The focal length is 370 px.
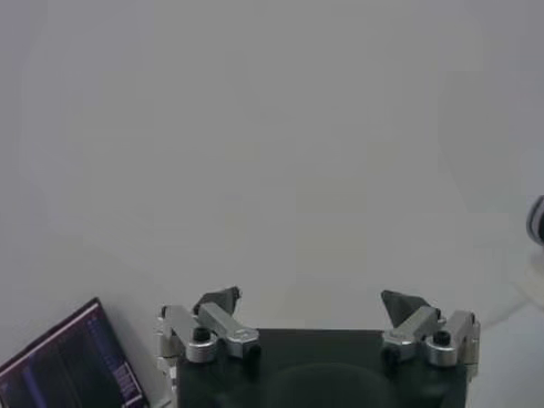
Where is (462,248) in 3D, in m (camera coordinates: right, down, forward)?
(0.334, 0.079, 0.614)

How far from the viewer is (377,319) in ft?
2.187

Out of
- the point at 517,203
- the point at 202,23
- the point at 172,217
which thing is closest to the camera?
the point at 517,203

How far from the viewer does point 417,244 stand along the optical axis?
633 mm

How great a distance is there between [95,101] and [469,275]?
781mm

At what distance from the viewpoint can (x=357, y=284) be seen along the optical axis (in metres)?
0.668

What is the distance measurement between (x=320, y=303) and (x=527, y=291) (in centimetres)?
42.3

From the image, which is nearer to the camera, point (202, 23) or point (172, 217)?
point (202, 23)

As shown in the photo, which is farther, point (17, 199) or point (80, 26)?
point (17, 199)

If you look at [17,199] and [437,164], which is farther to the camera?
[17,199]

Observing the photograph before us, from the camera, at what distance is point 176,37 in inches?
27.15

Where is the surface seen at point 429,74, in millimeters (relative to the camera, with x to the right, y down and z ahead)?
(264, -216, 593)

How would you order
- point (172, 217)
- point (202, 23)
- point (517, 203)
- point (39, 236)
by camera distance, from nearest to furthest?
point (517, 203) → point (202, 23) → point (172, 217) → point (39, 236)

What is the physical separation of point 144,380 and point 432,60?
847 mm

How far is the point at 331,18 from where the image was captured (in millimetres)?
620

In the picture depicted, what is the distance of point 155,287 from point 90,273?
151 mm

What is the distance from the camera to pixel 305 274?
690 millimetres

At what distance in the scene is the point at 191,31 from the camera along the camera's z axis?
0.682 metres

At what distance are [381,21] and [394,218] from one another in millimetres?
337

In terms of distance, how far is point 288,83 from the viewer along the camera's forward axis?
0.653 m

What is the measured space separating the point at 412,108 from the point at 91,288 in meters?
0.740

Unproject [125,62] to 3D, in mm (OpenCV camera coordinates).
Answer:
(-280, -272, 720)

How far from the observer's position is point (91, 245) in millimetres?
789
